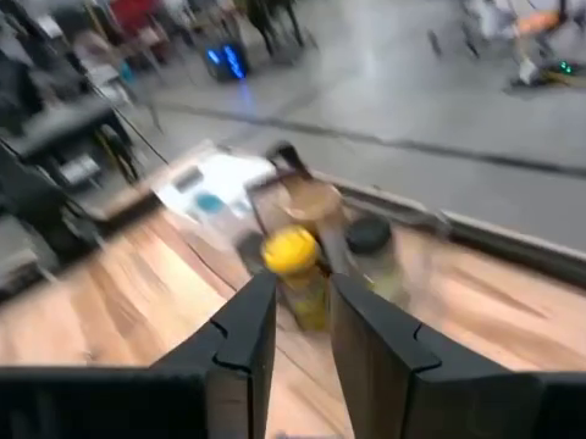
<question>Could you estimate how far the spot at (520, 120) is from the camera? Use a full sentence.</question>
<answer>The depth of the spot at (520, 120) is 2.339 m.</answer>
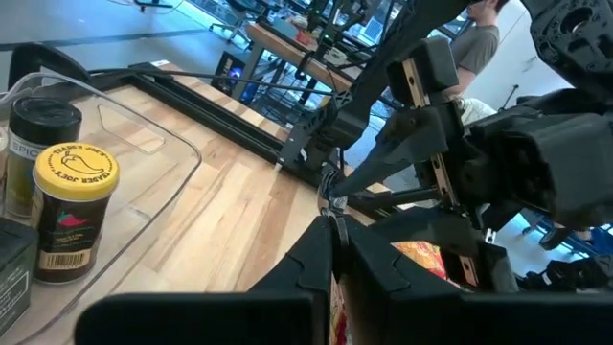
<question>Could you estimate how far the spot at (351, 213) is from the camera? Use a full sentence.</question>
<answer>The depth of the spot at (351, 213) is 0.603 m.</answer>
